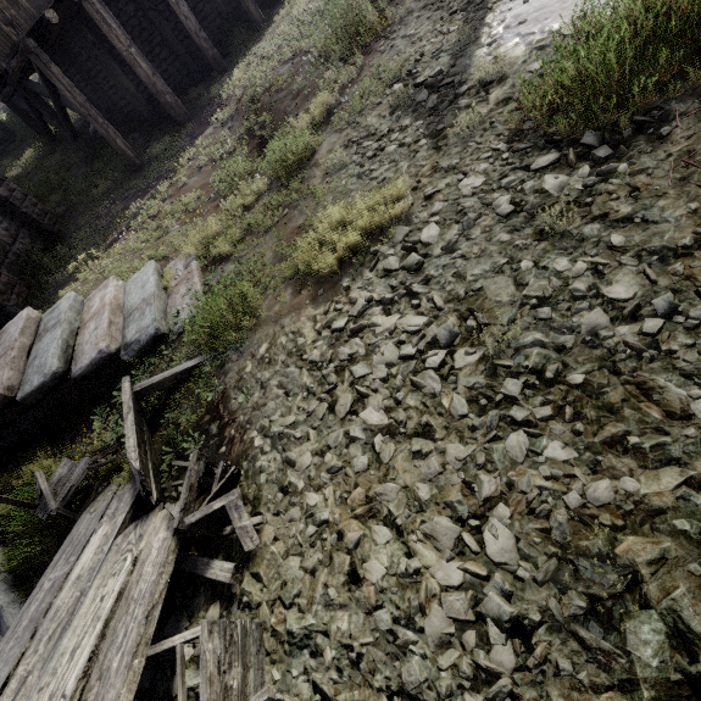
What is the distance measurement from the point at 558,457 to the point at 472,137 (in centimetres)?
390

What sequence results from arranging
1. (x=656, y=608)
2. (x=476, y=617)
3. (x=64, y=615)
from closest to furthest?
(x=656, y=608)
(x=476, y=617)
(x=64, y=615)

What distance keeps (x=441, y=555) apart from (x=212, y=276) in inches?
213

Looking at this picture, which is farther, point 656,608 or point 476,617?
point 476,617

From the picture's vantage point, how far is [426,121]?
5449 millimetres

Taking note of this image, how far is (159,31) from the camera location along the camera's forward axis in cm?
1446

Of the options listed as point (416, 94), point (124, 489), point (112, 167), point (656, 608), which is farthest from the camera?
point (112, 167)

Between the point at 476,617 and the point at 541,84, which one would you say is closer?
the point at 476,617

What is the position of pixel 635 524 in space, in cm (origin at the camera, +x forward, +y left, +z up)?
(214, -155, -95)

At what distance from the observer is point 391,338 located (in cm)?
369

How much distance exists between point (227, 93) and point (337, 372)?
13.2 metres

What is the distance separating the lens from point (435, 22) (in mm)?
7006

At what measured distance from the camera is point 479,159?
443cm

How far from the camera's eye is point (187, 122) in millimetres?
13825

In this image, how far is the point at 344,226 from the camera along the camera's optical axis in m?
5.04

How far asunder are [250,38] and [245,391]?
1577 centimetres

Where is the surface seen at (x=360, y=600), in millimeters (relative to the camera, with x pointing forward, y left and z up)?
(2616, -63, -1707)

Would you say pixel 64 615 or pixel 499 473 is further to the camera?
pixel 64 615

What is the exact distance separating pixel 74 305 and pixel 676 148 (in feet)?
27.9

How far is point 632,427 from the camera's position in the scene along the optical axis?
2386 millimetres

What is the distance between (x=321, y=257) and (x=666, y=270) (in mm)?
3137

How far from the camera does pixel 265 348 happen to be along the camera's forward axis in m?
4.62

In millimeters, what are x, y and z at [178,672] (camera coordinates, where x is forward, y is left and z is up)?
(2415, 1103, -2063)
